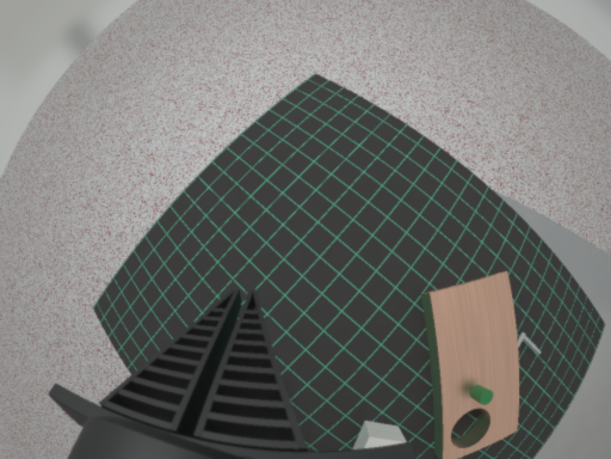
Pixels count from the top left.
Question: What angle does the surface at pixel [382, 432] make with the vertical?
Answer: About 0°.

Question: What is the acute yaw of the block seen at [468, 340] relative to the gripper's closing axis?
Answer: About 82°.

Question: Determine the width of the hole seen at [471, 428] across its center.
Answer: About 4 centimetres.

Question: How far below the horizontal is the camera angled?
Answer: About 72°.

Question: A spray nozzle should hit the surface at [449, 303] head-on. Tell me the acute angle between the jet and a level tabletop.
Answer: About 90°.

